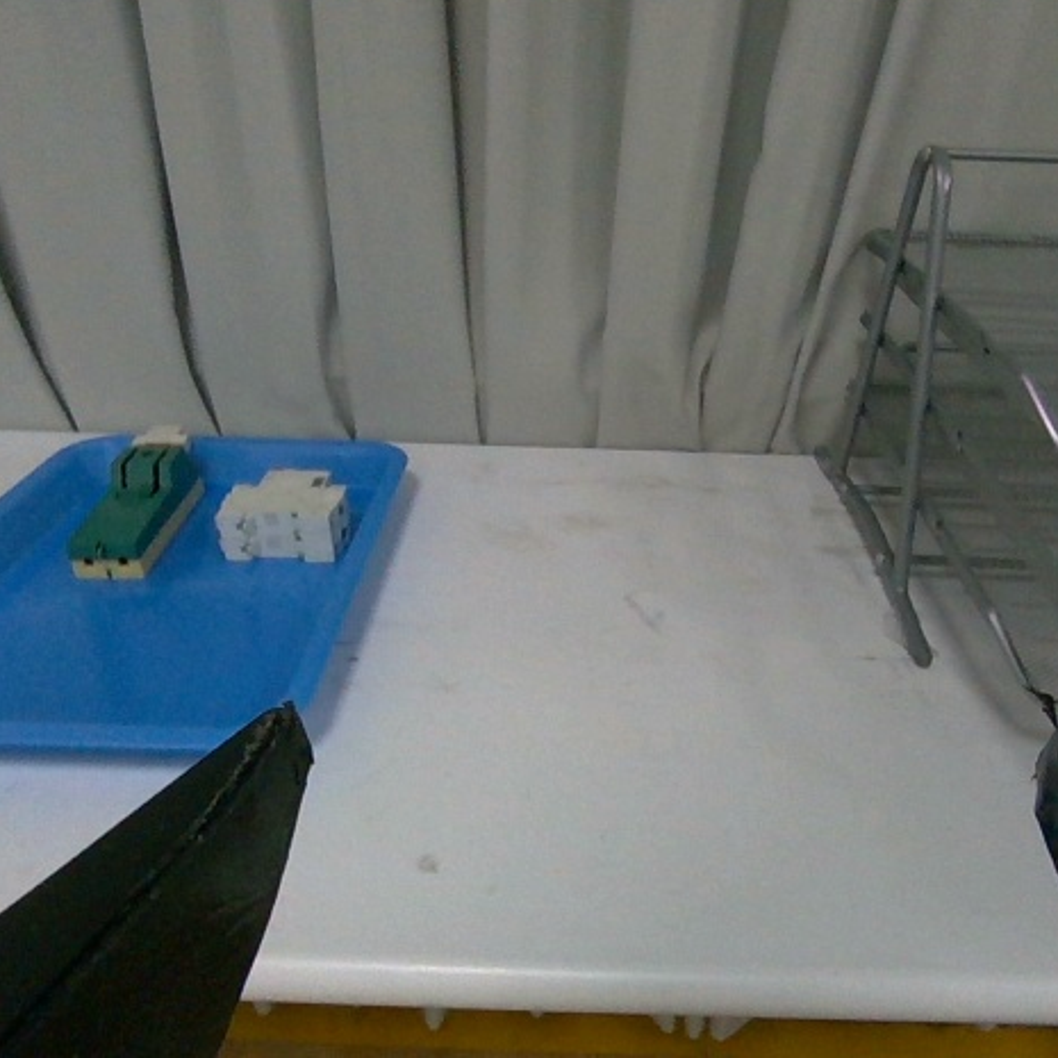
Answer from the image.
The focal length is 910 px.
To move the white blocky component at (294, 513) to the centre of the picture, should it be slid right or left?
right
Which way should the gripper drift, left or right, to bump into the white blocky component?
left
